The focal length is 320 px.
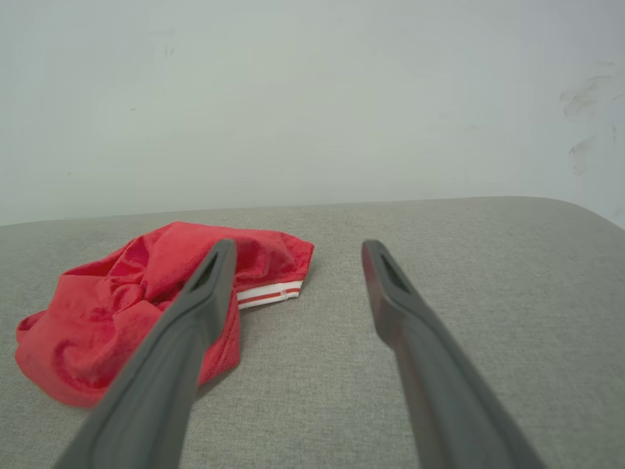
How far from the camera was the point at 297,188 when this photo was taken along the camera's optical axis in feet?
2.19

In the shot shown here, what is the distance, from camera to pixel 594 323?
0.843ft

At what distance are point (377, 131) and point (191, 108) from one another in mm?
362

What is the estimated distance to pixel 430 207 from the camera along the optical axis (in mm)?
462

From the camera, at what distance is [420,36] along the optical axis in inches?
21.04

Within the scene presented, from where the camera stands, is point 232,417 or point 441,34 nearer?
point 232,417

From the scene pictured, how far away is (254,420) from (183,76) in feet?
1.96

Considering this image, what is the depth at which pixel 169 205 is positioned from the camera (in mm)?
702

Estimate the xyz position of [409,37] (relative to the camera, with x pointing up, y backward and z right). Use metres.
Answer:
(0.333, -0.536, 0.163)

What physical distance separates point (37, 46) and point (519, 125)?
92.7 cm

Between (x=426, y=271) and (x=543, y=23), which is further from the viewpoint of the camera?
(x=543, y=23)

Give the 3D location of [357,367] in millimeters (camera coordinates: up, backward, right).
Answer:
(-96, -231, 32)

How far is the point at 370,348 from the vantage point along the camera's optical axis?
244 millimetres

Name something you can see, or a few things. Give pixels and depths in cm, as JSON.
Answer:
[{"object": "garment", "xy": [133, 306], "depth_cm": 20.4}]

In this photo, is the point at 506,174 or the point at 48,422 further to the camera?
the point at 506,174

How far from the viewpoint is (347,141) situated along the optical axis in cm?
61.9

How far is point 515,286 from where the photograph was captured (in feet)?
0.98

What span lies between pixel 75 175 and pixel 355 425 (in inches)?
30.96
